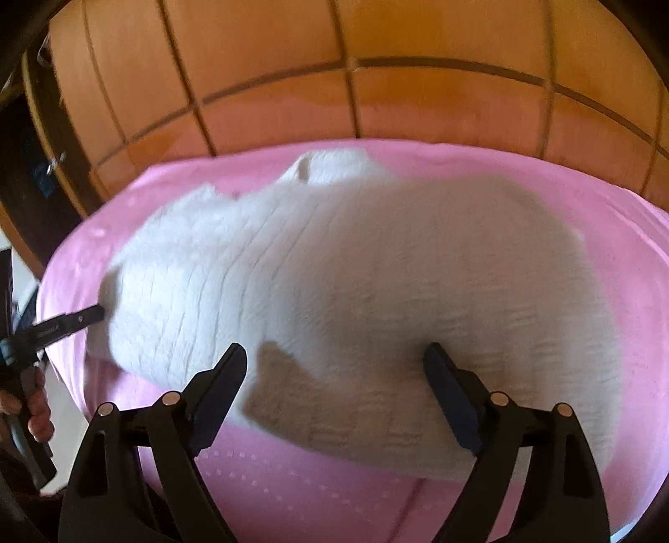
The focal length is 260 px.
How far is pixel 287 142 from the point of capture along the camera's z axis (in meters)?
0.469

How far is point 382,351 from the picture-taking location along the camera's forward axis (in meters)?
0.123

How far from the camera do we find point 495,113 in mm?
305

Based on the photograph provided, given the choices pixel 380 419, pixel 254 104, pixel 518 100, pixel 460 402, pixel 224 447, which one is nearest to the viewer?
pixel 460 402

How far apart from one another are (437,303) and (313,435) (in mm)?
92

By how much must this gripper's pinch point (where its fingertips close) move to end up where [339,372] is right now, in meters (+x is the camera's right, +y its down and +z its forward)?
(0.002, 0.009, -0.009)

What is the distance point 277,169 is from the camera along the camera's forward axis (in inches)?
14.65

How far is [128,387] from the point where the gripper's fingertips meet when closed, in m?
0.188

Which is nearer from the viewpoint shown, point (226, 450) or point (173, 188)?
point (226, 450)

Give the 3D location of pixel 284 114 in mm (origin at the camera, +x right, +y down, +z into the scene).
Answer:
(-94, -322, 421)

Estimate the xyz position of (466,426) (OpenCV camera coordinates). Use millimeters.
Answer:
(45, 50, 68)

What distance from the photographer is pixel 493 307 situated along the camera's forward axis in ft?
0.402

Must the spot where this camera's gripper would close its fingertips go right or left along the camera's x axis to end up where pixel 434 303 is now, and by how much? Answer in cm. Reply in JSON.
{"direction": "right", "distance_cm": 5.3}

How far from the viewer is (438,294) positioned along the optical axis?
132 mm

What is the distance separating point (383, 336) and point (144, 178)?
0.783 metres

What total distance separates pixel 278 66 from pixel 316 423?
51.9cm

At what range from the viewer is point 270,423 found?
111mm

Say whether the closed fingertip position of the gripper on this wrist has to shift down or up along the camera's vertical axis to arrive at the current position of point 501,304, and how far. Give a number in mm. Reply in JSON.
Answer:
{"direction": "up", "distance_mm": 22}

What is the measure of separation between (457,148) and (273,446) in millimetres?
455

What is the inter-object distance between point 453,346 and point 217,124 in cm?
60.4

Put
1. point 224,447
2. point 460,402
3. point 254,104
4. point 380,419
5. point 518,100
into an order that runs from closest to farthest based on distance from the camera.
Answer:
point 460,402 → point 380,419 → point 224,447 → point 518,100 → point 254,104

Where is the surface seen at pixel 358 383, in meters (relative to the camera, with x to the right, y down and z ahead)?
(0.012, 0.050, 0.116)

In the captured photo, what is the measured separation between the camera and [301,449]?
12.2cm

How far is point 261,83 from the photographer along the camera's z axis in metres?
0.372

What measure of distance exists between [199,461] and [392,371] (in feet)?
0.445

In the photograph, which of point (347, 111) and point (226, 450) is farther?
point (347, 111)
